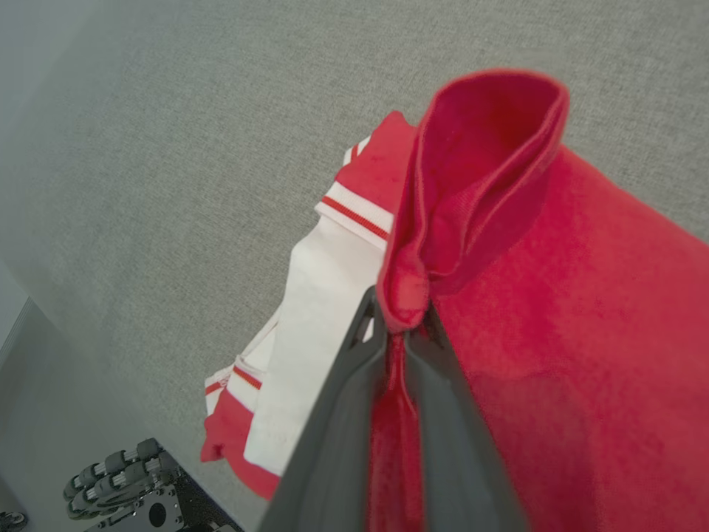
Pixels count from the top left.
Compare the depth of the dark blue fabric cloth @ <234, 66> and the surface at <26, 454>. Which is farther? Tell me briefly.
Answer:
This photo doesn't show any dark blue fabric cloth.
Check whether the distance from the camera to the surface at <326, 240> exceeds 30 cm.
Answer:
Nope.
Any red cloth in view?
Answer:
Yep.
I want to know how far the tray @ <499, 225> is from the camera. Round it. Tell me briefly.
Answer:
I don't see the tray anywhere in the frame.
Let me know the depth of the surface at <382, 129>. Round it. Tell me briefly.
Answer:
Approximately 17 cm.
